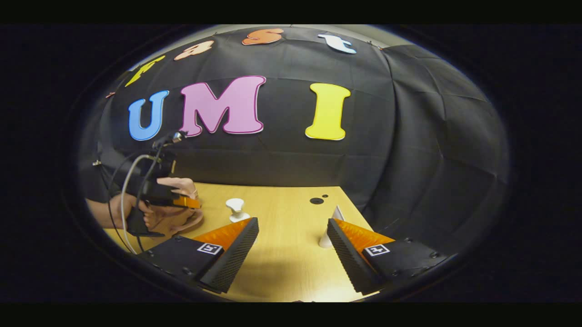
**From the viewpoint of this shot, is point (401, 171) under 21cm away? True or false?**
False

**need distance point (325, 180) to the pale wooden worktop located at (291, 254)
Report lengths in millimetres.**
419mm

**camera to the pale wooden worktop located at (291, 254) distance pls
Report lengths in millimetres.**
272mm

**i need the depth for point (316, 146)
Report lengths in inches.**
20.4in

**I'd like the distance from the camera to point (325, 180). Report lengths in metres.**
0.615m

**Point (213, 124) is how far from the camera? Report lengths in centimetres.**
42.0cm

